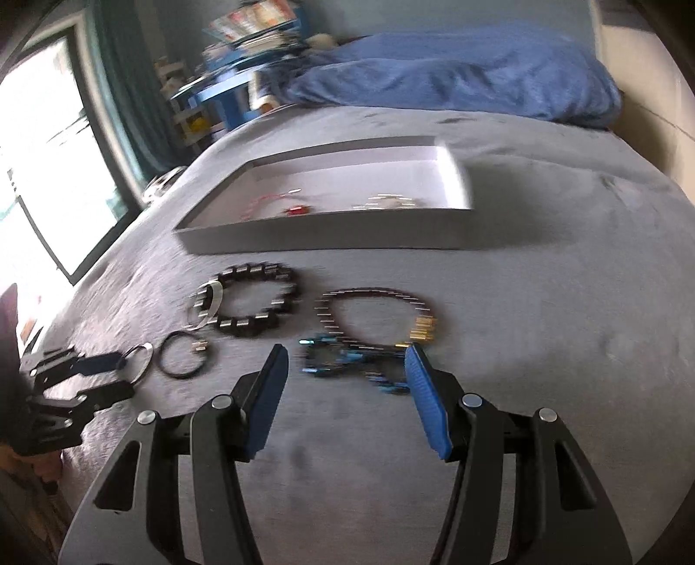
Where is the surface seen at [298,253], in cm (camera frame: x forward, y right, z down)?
(22.9, -4.0, -2.7)

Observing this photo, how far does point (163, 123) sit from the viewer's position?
1.390m

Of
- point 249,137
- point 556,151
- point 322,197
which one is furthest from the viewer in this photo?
point 249,137

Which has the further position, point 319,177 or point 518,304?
point 319,177

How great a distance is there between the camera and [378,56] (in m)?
0.789

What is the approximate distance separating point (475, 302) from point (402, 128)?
44.2 centimetres

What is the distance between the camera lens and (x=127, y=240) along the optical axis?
0.344m

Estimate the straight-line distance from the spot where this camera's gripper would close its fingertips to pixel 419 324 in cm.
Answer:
5.3

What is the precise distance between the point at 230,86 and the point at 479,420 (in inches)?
68.84

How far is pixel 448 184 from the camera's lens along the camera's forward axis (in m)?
0.255

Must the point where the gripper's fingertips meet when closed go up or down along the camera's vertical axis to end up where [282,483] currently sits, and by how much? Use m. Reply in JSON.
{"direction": "down", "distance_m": 0.061}

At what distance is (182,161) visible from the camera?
5.445 feet

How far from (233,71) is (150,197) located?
93.7 cm

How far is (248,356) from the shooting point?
163 mm

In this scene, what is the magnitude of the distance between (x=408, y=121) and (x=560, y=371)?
564 millimetres

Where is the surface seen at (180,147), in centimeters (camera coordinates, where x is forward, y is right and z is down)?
(160.3, -128.5, -107.4)

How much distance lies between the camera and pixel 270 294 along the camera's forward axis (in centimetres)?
20.1

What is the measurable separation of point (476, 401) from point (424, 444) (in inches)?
2.07

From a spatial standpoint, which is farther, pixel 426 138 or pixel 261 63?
pixel 261 63

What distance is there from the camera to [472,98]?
0.617 meters

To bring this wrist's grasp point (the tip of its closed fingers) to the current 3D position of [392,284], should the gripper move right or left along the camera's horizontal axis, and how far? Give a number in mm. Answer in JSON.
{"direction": "right", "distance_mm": 32}

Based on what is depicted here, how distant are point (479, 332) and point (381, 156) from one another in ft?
0.895

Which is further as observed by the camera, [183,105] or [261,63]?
[183,105]

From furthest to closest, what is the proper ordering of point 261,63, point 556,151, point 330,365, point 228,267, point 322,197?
point 261,63
point 556,151
point 322,197
point 228,267
point 330,365

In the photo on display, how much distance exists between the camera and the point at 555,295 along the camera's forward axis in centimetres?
14.4

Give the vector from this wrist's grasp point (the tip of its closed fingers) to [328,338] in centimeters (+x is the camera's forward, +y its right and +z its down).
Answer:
(3.1, -1.1, -0.4)

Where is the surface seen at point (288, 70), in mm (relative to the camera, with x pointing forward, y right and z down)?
(832, -234, -897)
